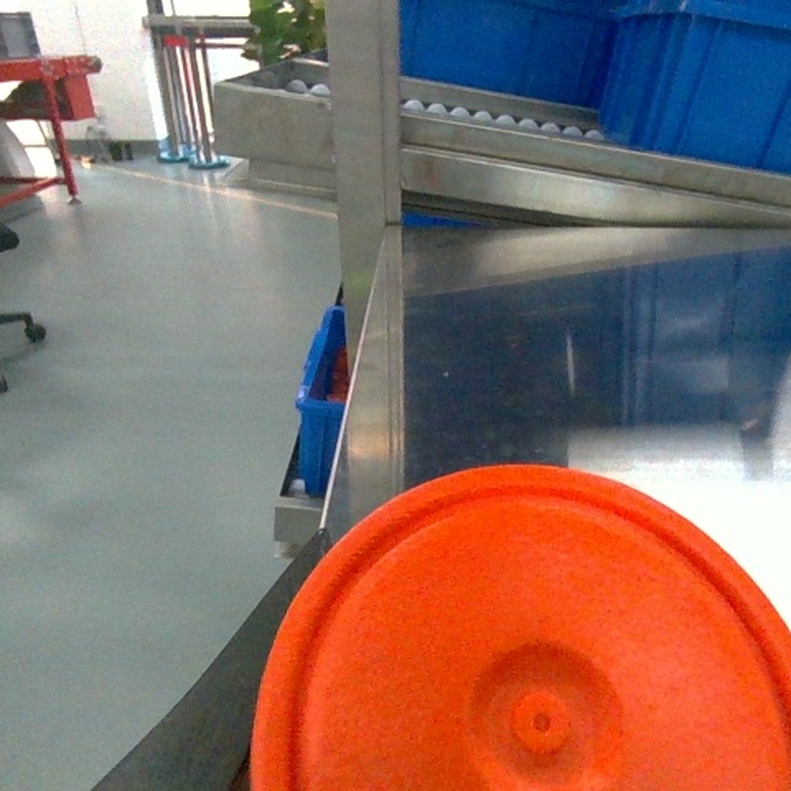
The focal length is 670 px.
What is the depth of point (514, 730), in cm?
6.2
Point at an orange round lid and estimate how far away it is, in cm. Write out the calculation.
Pixel: (524, 627)
Opposite edges: (280, 628), (786, 628)
Apparent span = 786 - 280 = 506 px
Actual span ~ 5.0 cm
Distance = focal length * actual span / apparent span = 670 * 5.0 / 506 = 6.6 cm
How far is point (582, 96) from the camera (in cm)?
118.5
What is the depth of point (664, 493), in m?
0.317
